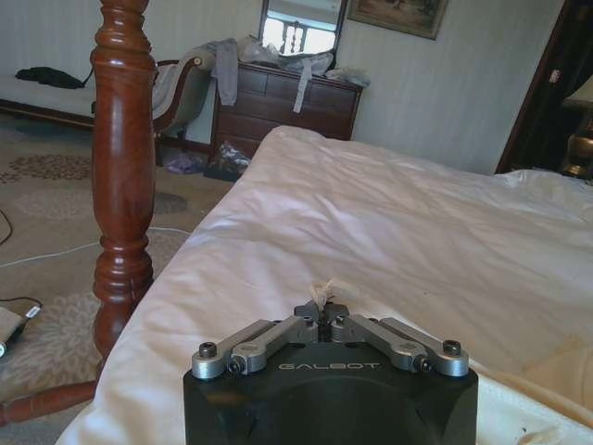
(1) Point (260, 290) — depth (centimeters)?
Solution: Approx. 39.5 cm
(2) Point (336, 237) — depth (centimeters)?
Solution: Approx. 60.3 cm
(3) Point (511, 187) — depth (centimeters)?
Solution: Approx. 157.0 cm
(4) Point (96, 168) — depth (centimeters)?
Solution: Approx. 56.9 cm
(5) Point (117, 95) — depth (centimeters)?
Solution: Approx. 52.9 cm
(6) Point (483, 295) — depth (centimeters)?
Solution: Approx. 51.1 cm
